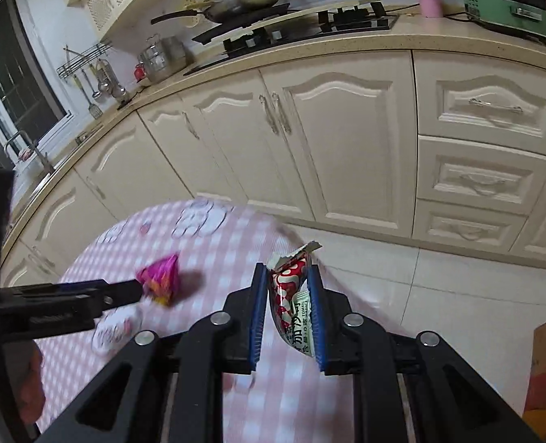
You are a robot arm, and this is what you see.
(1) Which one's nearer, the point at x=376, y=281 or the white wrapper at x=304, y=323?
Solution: the white wrapper at x=304, y=323
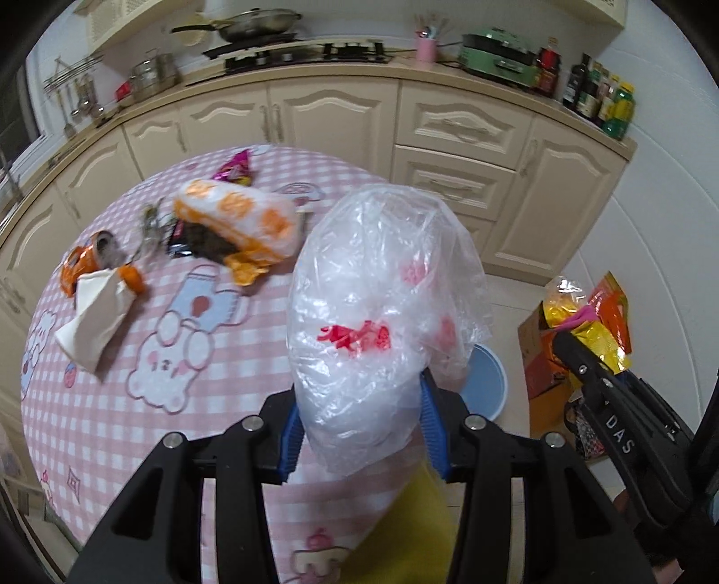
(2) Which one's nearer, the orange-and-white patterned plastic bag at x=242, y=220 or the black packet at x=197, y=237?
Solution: the orange-and-white patterned plastic bag
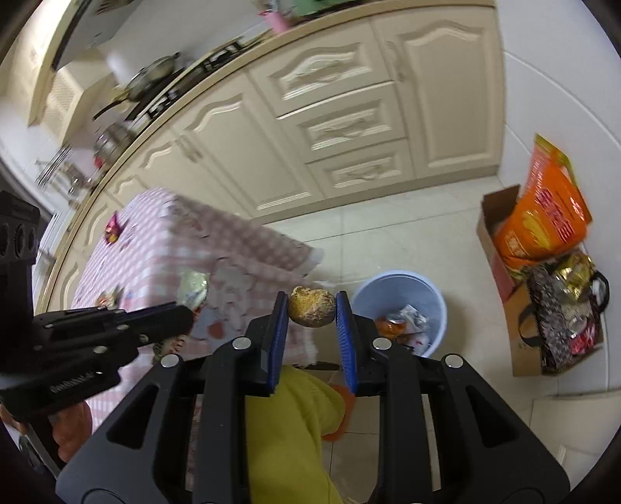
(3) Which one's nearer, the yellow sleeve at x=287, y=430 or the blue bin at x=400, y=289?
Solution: the yellow sleeve
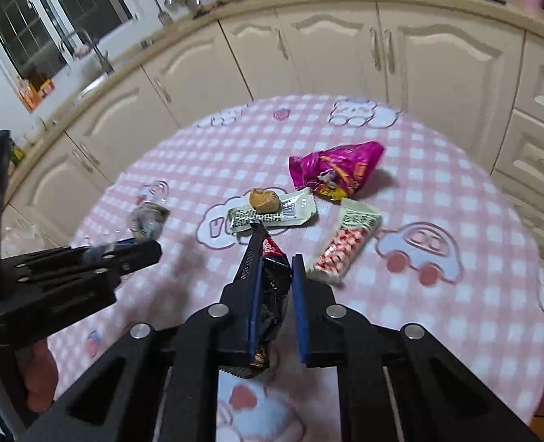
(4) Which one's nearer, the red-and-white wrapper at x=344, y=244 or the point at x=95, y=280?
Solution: the point at x=95, y=280
